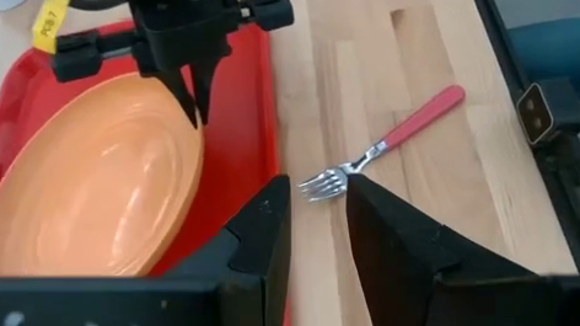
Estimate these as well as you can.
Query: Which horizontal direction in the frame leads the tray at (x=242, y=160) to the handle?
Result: right
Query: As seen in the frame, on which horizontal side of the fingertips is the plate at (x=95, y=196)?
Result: left
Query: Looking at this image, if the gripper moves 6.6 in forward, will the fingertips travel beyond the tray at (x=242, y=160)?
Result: no
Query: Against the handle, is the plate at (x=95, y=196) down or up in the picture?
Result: down
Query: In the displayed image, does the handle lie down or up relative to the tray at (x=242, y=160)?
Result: up
